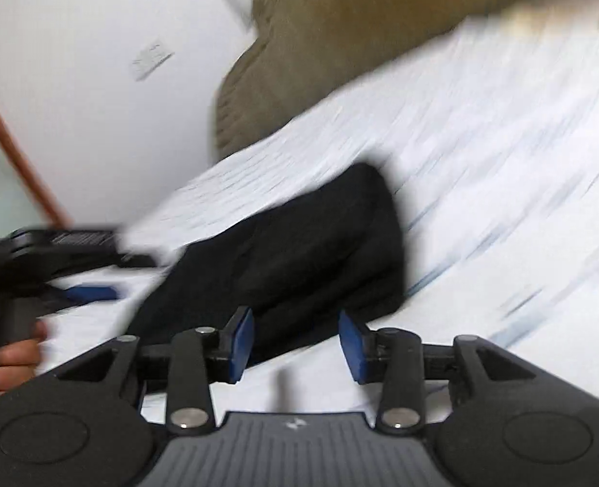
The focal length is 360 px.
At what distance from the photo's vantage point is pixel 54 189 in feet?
4.40

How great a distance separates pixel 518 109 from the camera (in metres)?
0.26

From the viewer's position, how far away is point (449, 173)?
243mm

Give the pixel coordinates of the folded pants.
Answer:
(307, 254)

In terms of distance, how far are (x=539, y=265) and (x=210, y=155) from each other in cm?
130.5

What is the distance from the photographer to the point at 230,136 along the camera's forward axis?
1.25 m

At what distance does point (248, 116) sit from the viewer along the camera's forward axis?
122.4cm

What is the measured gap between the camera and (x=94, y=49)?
1.11 meters

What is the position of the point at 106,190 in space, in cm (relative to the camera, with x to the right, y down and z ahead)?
(-82.1, -21.6, 135.9)

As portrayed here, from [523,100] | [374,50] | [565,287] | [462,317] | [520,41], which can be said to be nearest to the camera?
[565,287]

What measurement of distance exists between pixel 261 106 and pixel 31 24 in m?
1.15

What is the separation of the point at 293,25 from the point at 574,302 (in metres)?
1.26

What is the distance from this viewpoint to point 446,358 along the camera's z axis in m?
0.09

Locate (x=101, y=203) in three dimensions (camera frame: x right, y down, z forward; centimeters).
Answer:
(-85.4, -16.5, 138.2)

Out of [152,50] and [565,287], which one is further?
[152,50]

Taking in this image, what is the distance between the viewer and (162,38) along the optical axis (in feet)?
3.68

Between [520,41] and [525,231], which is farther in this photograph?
[520,41]

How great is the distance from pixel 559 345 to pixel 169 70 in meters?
1.40
